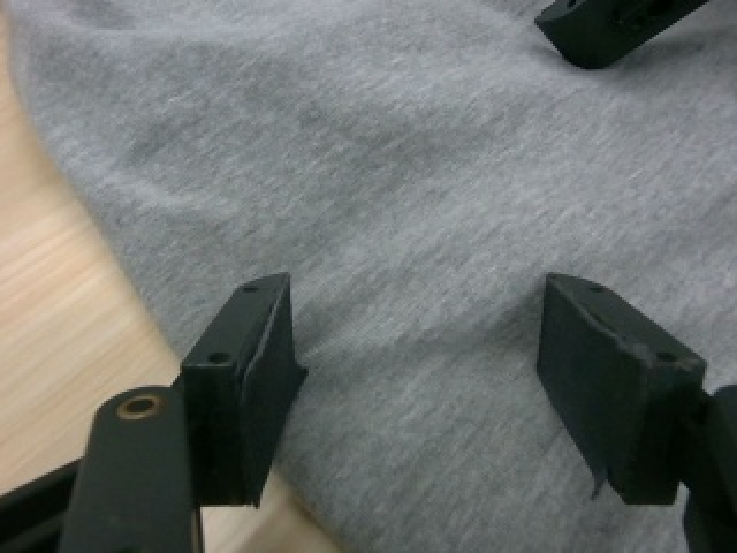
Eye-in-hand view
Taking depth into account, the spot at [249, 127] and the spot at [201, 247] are 0.037 metres apart.
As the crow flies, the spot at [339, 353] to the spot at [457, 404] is 0.023 metres.
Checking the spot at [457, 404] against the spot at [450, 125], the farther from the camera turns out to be the spot at [450, 125].
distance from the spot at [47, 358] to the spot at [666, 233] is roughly 0.138 metres
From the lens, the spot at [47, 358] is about 0.112 metres away.
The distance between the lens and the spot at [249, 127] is 0.124 metres.
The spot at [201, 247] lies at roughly 0.105 metres from the camera.
